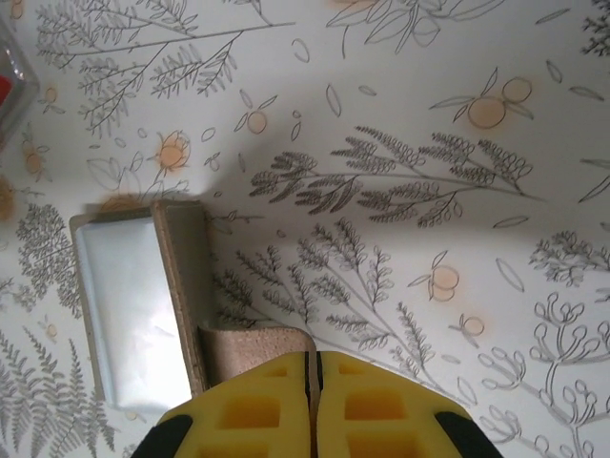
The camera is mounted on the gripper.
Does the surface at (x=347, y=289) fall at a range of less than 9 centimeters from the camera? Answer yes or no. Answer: no
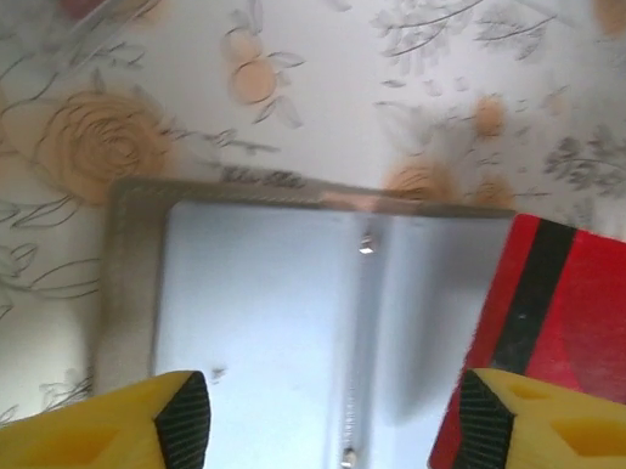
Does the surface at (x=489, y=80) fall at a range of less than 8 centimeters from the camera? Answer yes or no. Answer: no
